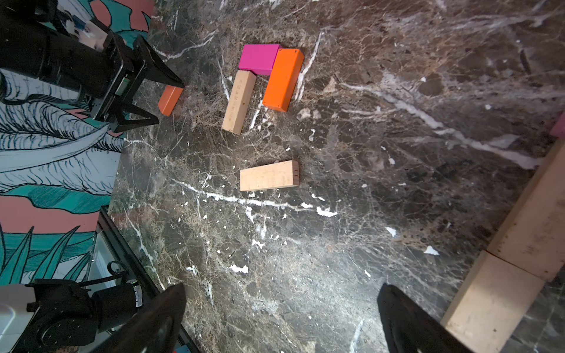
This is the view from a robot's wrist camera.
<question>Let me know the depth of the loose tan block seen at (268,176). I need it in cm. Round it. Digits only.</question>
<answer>22</answer>
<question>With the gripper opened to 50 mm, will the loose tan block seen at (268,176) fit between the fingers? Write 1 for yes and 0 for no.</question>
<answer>1</answer>
